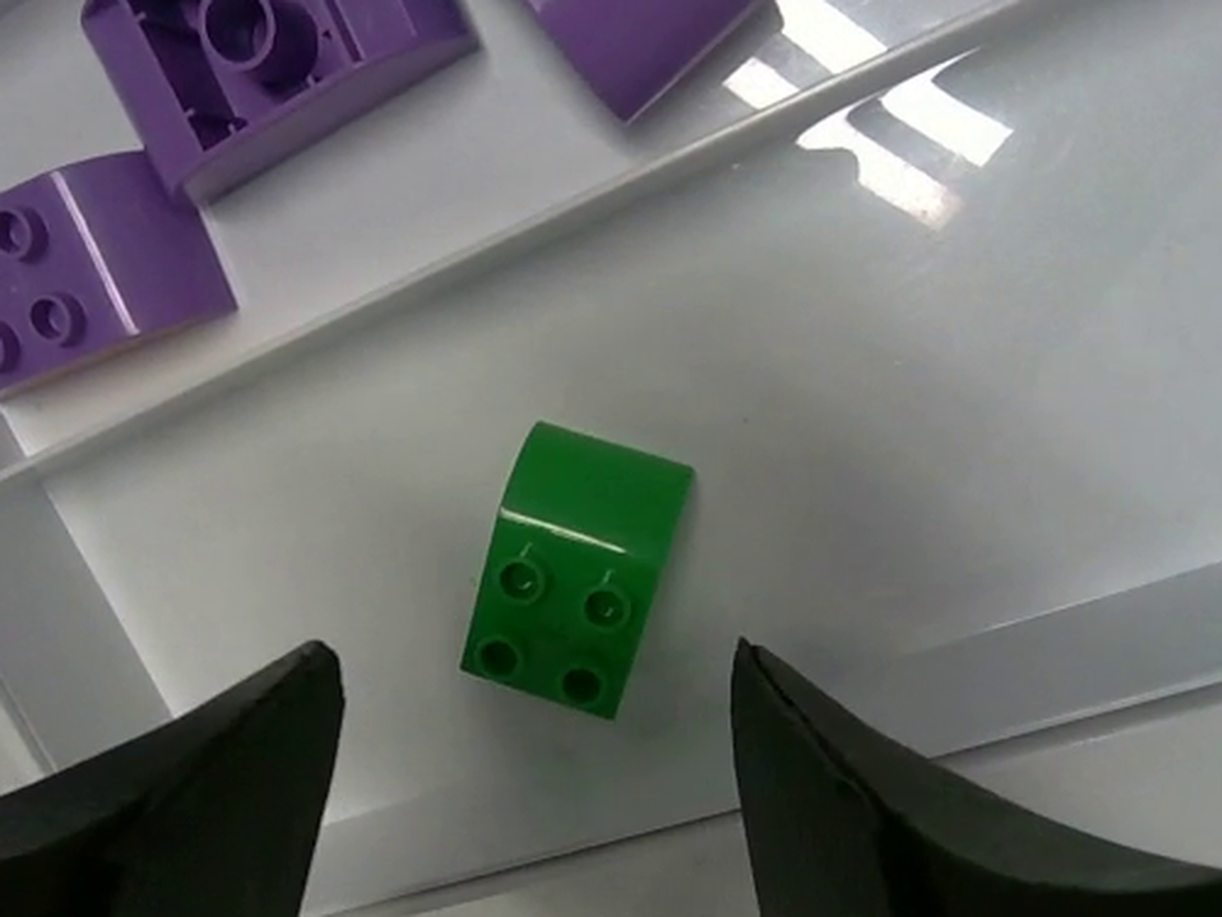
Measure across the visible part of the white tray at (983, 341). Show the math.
Physical span ≈ 13.7 cm
Edge pixels: (574, 84), (574, 849)
Apparent span = 849 - 84 = 765 px
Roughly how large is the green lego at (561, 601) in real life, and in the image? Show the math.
Physical span ≈ 5.0 cm
Edge pixels: (532, 692), (613, 443)
Apparent span = √((613 - 532)² + (692 - 443)²) = 262 px
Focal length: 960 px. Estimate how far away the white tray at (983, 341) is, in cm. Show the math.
Depth = focal length · physical span / apparent span = 960 · 13.7 / 765 = 17.2 cm
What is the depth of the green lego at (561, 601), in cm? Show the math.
Depth = focal length · physical span / apparent span = 960 · 5.0 / 262 = 18.3 cm
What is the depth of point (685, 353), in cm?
17.9
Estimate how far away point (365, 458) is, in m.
0.198
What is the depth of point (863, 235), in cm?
16.7
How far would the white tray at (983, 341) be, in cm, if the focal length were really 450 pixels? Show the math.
Depth = focal length · physical span / apparent span = 450 · 13.7 / 765 = 8.1 cm
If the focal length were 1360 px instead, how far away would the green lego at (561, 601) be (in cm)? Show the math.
Depth = focal length · physical span / apparent span = 1360 · 5.0 / 262 = 26.0 cm
